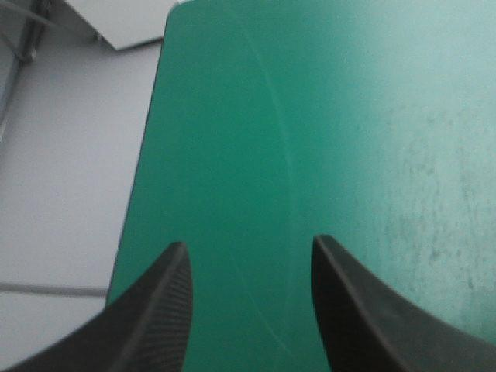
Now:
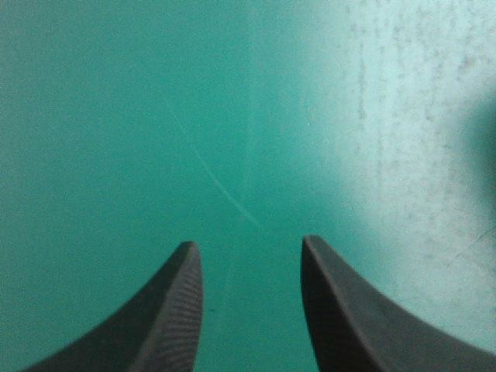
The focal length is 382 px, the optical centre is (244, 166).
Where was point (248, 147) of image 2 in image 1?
[286, 301]
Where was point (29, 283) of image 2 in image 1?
out of view
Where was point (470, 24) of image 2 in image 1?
[433, 231]
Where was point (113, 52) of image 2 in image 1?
[200, 227]
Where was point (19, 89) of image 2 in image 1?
[135, 247]
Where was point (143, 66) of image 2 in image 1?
[219, 238]
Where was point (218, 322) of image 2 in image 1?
out of view
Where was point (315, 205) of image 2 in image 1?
hidden
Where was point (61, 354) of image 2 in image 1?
on the gripper
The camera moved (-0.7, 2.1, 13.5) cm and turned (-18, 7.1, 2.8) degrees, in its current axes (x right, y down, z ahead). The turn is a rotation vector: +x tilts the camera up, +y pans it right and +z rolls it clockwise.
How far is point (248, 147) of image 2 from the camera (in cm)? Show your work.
Match in image 1: (286, 301)
Lens distortion: small
Without the rotation = (286, 301) rotated by (18, -7.1, -2.8) degrees = (240, 174)
Disparity in y = 174 − 147 = 27 px
Pixels from centre = 174 − 166 = 8 px
Depth = (focal length × move down − pixels from centre × move ahead) / disparity = (382 × 2.1 − 8 × 13.5) / 27 = (802.2 − 108) / 27 = 694.2 / 27 = 25.7 cm
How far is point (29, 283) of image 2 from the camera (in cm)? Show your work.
Match in image 1: out of view, so can't triangulate
Depth by eye ≈ 28.2 cm
